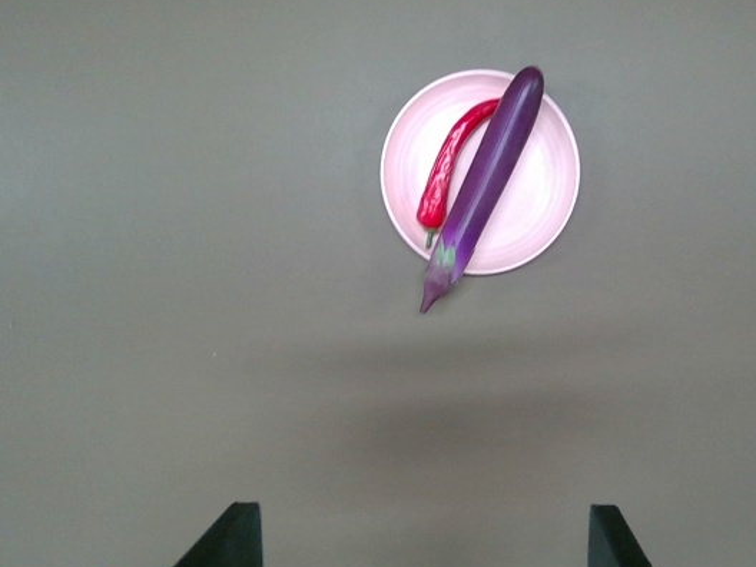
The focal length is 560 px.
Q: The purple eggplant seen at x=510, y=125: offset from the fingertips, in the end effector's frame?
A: Move 5.4 cm right, 19.9 cm up and 37.0 cm forward.
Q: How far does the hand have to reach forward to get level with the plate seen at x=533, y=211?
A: It's 41.9 cm.
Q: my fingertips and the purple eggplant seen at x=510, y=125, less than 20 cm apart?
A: nope
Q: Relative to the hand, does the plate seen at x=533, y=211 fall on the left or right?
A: Right, judging by the image.
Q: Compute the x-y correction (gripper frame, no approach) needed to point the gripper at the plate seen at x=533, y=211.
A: The alignment correction needed for the plate seen at x=533, y=211 in gripper coordinates is 8.2 cm right and 12.4 cm up.
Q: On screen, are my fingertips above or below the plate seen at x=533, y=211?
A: The fingertips appear below the plate seen at x=533, y=211 in the picture.
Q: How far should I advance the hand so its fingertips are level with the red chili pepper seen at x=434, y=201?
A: It's 40.0 cm.
